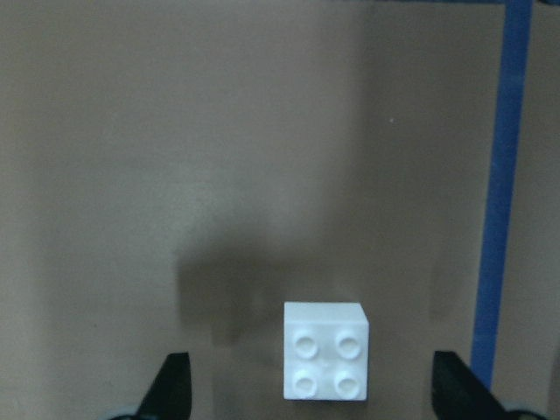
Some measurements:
Tell me the distance from the viewpoint to pixel (217, 277). In cm, please.
Answer:
17.5
dist pixel (459, 145) to pixel (279, 80) (cm)?
Answer:
7.7
what depth is pixel (89, 374) at
In cm, please.
Answer:
18.2
Let me know the depth of pixel (161, 171). In cm, please.
Answer:
16.8
What is the distance between the camera and pixel (321, 26) (cm)?
Answer:
15.8
